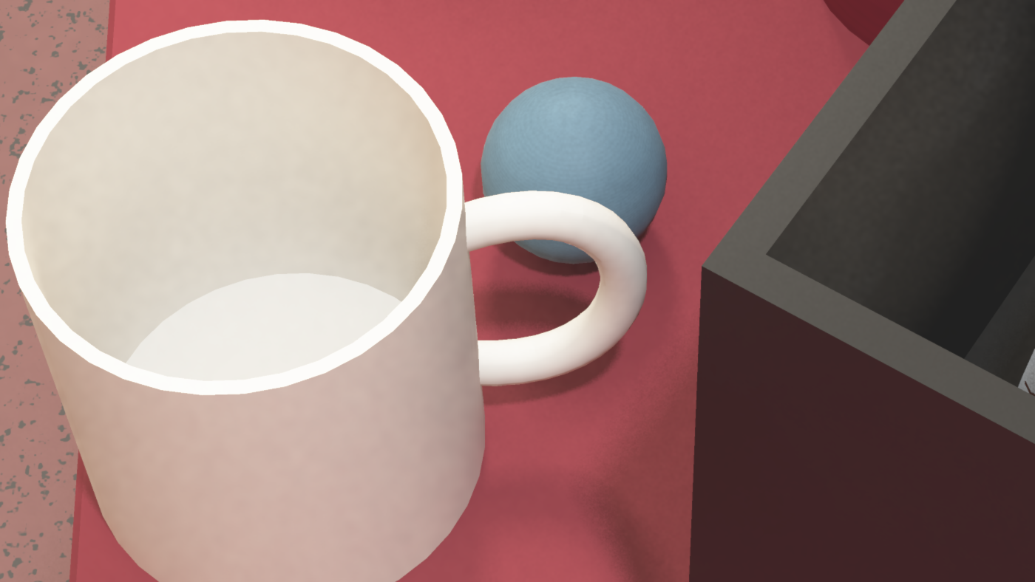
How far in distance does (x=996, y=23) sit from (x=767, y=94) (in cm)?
17.4

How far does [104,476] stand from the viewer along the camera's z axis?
1.762 feet

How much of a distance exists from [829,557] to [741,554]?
0.024 m

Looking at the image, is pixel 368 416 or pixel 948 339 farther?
pixel 948 339

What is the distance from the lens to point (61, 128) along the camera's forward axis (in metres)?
0.521

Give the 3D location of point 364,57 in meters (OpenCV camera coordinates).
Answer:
(-0.031, -0.047, 0.525)

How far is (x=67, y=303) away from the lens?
1.796ft

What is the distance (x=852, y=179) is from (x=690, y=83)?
0.693 ft

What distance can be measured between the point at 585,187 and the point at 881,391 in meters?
0.185

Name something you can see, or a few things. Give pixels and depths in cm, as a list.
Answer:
- ball (577, 154): 57.5 cm

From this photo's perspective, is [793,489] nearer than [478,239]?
Yes

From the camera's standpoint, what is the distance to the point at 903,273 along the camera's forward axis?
1.616 feet

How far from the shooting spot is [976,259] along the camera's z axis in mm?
546

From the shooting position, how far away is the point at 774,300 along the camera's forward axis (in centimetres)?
39.9

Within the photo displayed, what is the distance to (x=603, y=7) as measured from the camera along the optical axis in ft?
2.131

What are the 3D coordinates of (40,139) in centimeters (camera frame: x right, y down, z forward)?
(-9.5, -3.0, 51.6)

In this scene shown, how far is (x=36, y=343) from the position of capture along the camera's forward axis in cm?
156.4

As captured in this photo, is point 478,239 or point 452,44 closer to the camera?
point 478,239
